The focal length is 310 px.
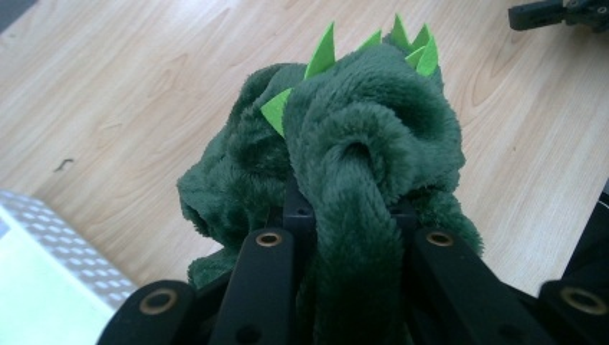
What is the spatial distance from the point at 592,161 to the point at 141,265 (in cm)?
41.8

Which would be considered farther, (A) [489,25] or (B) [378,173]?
(A) [489,25]

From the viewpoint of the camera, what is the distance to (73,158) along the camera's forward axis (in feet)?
0.98

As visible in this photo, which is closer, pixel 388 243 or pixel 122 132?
pixel 388 243

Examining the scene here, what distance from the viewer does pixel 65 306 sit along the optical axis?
26.4cm

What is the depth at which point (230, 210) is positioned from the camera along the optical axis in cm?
13.4

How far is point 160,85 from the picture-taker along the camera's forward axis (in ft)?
1.05

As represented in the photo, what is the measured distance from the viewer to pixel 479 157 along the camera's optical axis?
11.39 inches

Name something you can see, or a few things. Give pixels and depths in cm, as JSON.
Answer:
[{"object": "plush", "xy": [359, 237], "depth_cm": 7.6}]

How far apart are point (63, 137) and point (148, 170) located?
0.10 metres

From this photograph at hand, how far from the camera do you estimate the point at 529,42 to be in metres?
0.32

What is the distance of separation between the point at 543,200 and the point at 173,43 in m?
0.39

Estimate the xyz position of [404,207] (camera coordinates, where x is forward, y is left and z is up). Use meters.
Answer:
(0.084, -0.027, -0.009)

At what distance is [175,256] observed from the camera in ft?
0.90

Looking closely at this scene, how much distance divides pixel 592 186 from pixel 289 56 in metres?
0.31

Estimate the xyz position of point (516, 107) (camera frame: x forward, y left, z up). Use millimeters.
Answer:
(301, -206, 64)

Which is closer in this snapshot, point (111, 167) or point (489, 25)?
point (111, 167)

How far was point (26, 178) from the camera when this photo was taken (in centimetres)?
29.6
